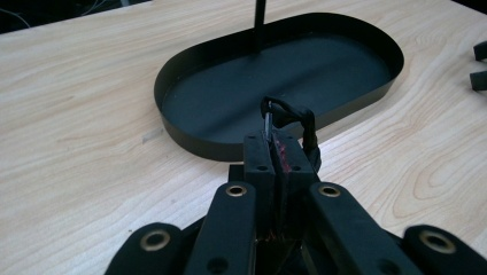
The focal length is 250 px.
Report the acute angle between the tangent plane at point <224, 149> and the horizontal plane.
89°
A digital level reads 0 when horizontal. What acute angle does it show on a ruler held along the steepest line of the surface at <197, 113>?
0°
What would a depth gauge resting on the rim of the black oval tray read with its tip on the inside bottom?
0.026 m
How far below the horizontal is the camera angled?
53°
